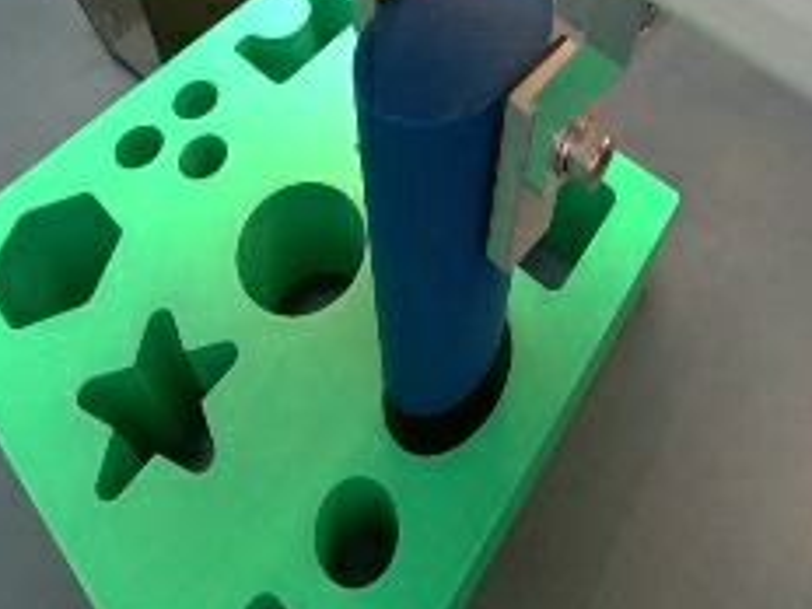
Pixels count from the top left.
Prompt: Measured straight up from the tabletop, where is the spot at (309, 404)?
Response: It's 49 millimeters up.

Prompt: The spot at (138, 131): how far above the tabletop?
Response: It's 47 millimeters up.

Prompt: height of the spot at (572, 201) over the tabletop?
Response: Its height is 32 millimeters.

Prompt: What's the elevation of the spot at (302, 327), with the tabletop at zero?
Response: It's 49 millimeters up.

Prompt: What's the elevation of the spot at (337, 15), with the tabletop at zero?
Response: It's 38 millimeters up.

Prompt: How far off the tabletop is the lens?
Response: The camera is at 220 millimeters.

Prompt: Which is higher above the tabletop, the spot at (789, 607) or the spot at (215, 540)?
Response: It's the spot at (215, 540).

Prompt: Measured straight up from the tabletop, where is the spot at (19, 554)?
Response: It's 0 millimeters up.

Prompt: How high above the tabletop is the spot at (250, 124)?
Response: It's 49 millimeters up.

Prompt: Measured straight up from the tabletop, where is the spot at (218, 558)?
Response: Its height is 49 millimeters.

